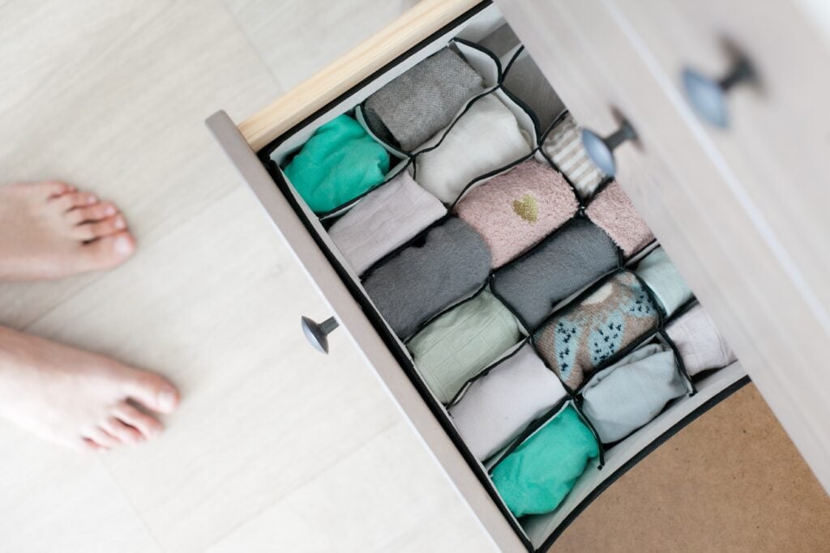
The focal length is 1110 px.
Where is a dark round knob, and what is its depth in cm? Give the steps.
Location: (715, 91)
Opposite edges: (692, 108), (750, 65)
Size in pixels = √((750 − 692)² + (108 − 65)²) = 72 px
Physical size ≈ 3.3 cm
Depth = focal length × physical size / size in pixels = 1110 × 3.3 / 72 = 50.9 cm
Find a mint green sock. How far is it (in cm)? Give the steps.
Location: (545, 465)
Opposite edges: (507, 507), (584, 423)
Size in pixels = √((584 − 507)² + (507 − 423)²) = 114 px
Physical size ≈ 8.7 cm
Depth = focal length × physical size / size in pixels = 1110 × 8.7 / 114 = 84.7 cm
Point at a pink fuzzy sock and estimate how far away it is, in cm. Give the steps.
Location: (518, 208)
Opposite edges: (474, 228), (567, 185)
Size in pixels = √((567 − 474)² + (228 − 185)²) = 102 px
Physical size ≈ 7.8 cm
Depth = focal length × physical size / size in pixels = 1110 × 7.8 / 102 = 84.9 cm
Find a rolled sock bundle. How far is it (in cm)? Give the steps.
Location: (555, 270)
Opposite edges: (506, 302), (607, 236)
Size in pixels = √((607 − 506)² + (302 − 236)²) = 121 px
Physical size ≈ 9.2 cm
Depth = focal length × physical size / size in pixels = 1110 × 9.2 / 121 = 84.4 cm
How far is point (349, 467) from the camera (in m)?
1.06
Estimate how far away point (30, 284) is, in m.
1.07
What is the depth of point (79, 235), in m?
1.04
